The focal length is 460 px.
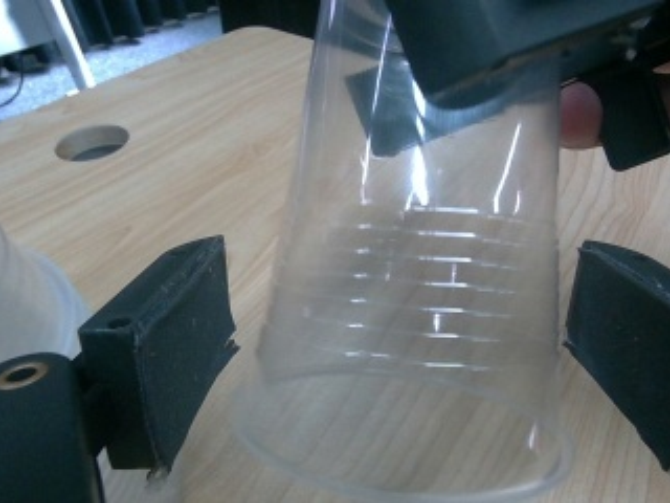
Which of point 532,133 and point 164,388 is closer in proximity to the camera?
point 532,133

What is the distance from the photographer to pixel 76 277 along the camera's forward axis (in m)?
0.242

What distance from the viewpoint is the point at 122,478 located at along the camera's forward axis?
13.2 cm

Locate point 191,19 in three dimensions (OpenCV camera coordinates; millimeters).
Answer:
(-717, -1162, 2311)

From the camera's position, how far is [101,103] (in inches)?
15.07

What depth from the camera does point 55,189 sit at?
299 millimetres

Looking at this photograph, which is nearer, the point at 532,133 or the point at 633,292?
the point at 532,133

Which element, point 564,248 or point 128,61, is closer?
point 564,248

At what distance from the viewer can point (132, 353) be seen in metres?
0.077

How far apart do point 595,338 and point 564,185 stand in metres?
0.216

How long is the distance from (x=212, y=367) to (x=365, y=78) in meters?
0.075

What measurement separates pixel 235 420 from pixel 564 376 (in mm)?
139

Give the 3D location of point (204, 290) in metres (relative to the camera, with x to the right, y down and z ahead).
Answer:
(-0.029, 0.009, 0.103)

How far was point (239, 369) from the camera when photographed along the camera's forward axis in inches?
7.86

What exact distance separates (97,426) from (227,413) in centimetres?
11.6

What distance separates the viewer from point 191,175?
0.306 metres

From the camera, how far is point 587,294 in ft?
0.348
